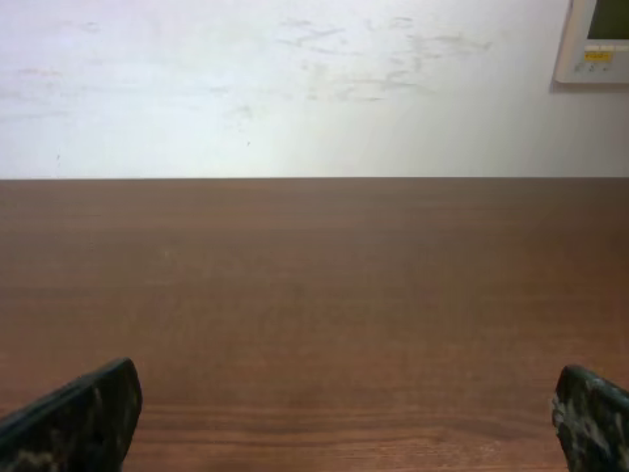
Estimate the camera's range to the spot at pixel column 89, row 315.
0.379 m
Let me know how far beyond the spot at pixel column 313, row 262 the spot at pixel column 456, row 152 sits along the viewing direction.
0.161 m
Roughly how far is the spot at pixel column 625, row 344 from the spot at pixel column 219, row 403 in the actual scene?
0.318 m
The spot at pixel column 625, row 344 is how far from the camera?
0.322 m
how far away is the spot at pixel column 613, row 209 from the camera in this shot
0.521 m
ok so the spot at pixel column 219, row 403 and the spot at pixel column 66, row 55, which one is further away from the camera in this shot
The spot at pixel column 66, row 55
